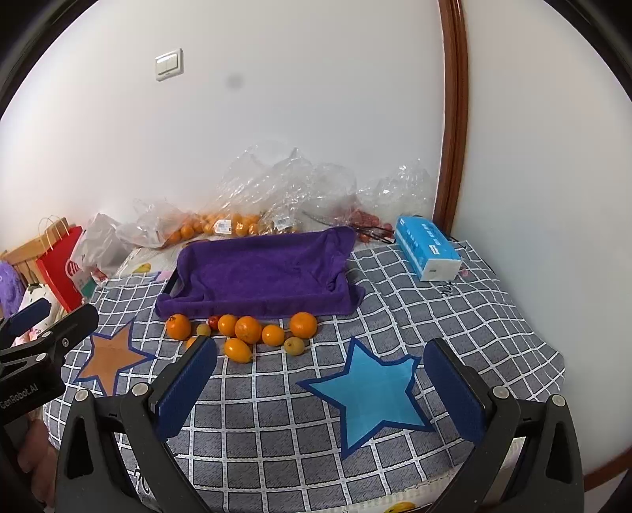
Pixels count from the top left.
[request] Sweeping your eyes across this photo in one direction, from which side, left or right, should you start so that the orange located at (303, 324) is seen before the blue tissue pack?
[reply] left
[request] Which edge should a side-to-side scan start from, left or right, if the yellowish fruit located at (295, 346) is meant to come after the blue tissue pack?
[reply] right
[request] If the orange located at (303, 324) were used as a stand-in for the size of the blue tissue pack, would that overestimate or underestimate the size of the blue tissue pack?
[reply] underestimate
